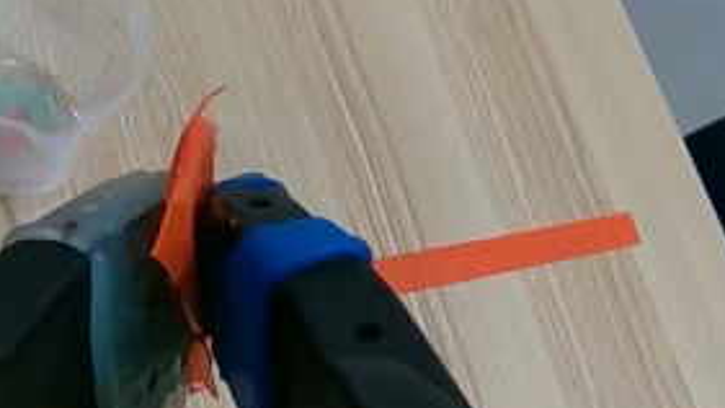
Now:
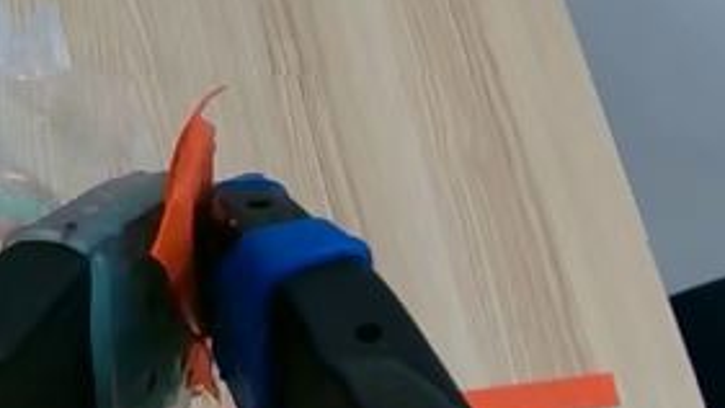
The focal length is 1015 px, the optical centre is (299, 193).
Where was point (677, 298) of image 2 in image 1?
[692, 137]
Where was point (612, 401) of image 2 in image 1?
[633, 240]
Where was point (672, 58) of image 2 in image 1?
out of view
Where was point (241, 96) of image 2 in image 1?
out of view
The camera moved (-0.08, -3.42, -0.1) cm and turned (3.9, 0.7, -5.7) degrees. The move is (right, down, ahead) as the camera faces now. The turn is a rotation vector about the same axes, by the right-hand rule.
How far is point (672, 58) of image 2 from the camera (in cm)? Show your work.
Match in image 1: out of view, so can't triangulate
Depth ≈ 106.2 cm
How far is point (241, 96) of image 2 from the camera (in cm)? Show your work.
Match in image 1: out of view, so can't triangulate
Depth ≈ 55.6 cm
